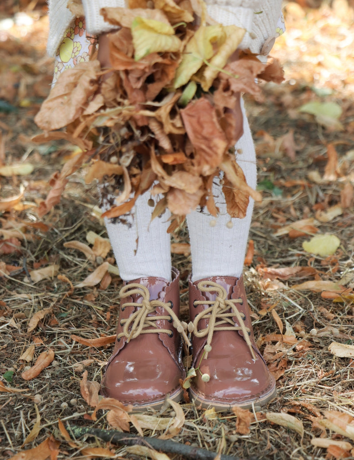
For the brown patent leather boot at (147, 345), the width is 6 centimetres.
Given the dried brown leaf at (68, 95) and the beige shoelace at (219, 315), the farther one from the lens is the beige shoelace.
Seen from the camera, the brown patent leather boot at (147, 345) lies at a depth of 65 centimetres.
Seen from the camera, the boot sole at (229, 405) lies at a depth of 63 centimetres.
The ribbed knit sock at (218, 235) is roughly 6 centimetres across.
